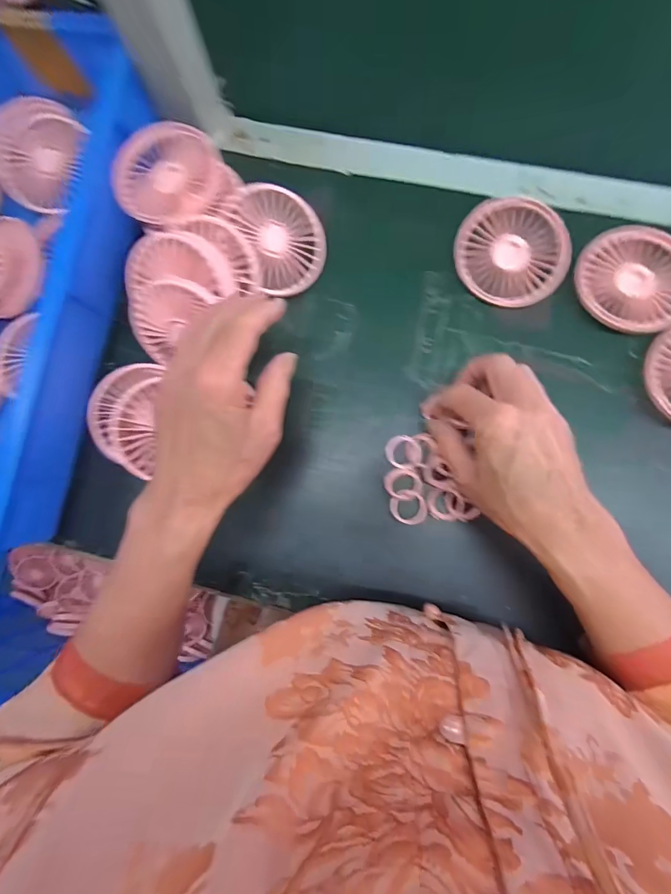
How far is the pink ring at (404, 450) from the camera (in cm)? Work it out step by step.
Edges: (384, 452), (422, 452)
Actual size ≈ 3.2 cm
Size in the image = 422 - 384 = 38 px
Focal length ≈ 410 px
Depth = focal length × actual size / size in the image = 410 × 3.2 / 38 = 34.5 cm
